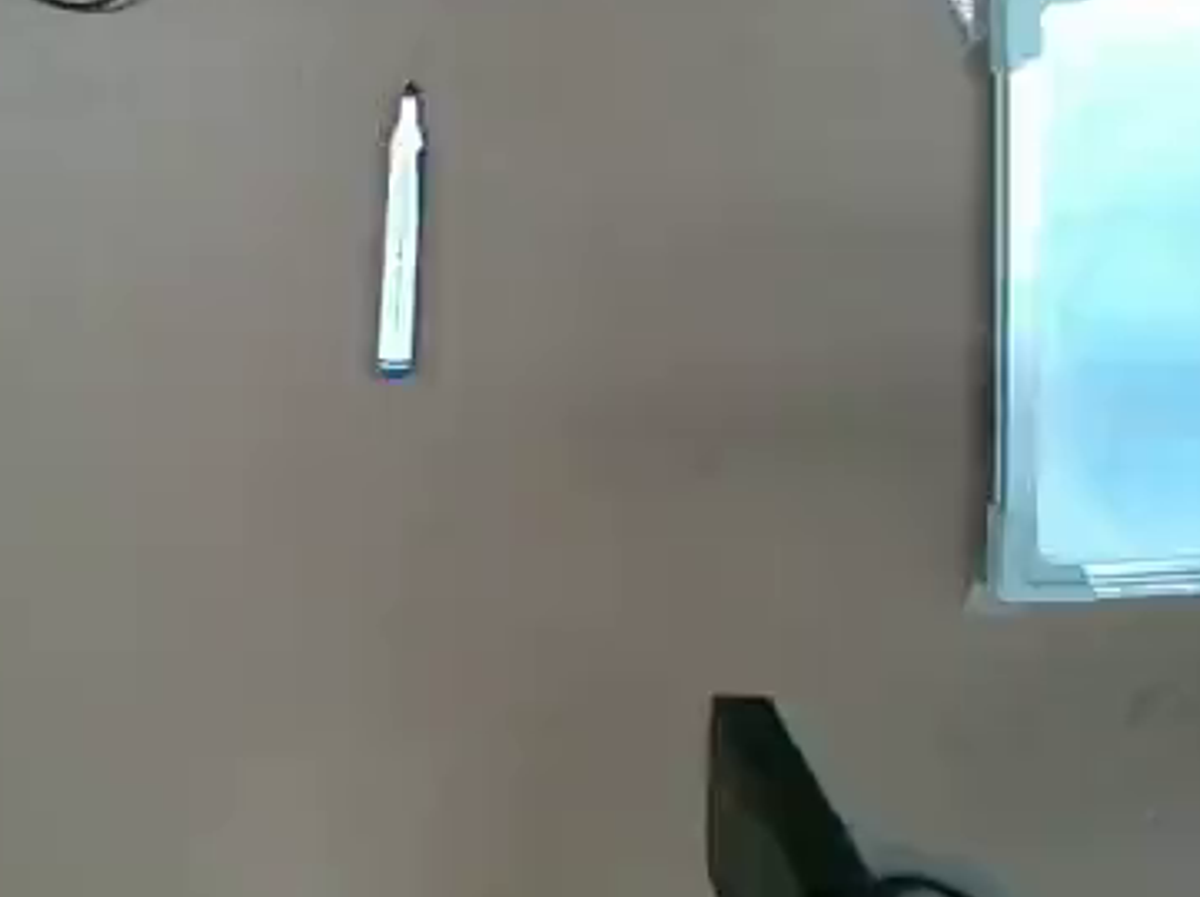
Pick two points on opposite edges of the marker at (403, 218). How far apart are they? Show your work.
True span ≈ 13.7 cm
Edges: (395, 376), (411, 85)
Span in pixels = sqrt((411 - 395)^2 + (376 - 85)^2) = 291 px
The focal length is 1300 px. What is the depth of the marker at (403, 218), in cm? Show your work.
Distance = focal length * true span / span in pixels = 1300 * 13.7 / 291 = 61.2 cm
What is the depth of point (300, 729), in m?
0.640
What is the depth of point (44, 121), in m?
0.612
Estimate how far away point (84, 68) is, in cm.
60.8
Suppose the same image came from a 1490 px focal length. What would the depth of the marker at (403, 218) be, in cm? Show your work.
Distance = focal length * true span / span in pixels = 1490 * 13.7 / 291 = 70.1 cm
